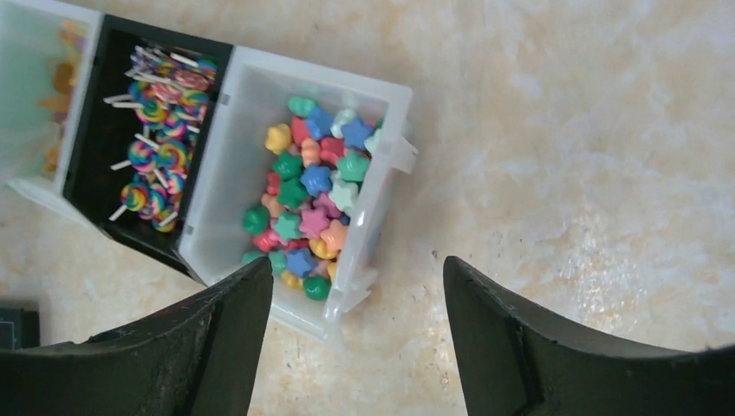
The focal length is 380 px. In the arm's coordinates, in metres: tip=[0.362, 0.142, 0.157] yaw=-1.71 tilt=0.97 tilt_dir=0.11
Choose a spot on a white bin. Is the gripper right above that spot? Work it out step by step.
White bin: at (266, 77)
Spot straight below the gripper: (422, 248)
Offset right in the image ≈ -0.092 m
Offset up in the image ≈ 0.113 m
Image right, in the arm's axes = (cos(yaw), sin(yaw)) = (cos(-1.71), sin(-1.71)) = (-0.139, -0.990)
Image up, in the arm's axes = (-sin(yaw), cos(yaw)) = (0.990, -0.139)
Move = offset right × image right + offset up × image up = -0.092 × (-0.139, -0.990) + 0.113 × (0.990, -0.139) = (0.125, 0.075) m
Target = tip + move = (0.362, 0.142) + (0.125, 0.075) = (0.487, 0.217) m
Length of the move = √(0.125² + 0.075²) = 0.146 m
Lined up (within 0.02 m)? 0.146 ≥ 0.02, so no
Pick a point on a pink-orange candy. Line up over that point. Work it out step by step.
Pink-orange candy: at (309, 146)
Spot straight below the gripper: (422, 248)
Offset right in the image ≈ -0.079 m
Offset up in the image ≈ 0.075 m
Image right, in the arm's axes = (cos(yaw), sin(yaw)) = (cos(-1.71), sin(-1.71)) = (-0.139, -0.990)
Image up, in the arm's axes = (-sin(yaw), cos(yaw)) = (0.990, -0.139)
Move = offset right × image right + offset up × image up = -0.079 × (-0.139, -0.990) + 0.075 × (0.990, -0.139) = (0.085, 0.068) m
Target = tip + move = (0.362, 0.142) + (0.085, 0.068) = (0.447, 0.210) m
Length of the move = √(0.085² + 0.068²) = 0.109 m
Lined up before moving (within 0.02 m)? 0.109 ≥ 0.02, so no
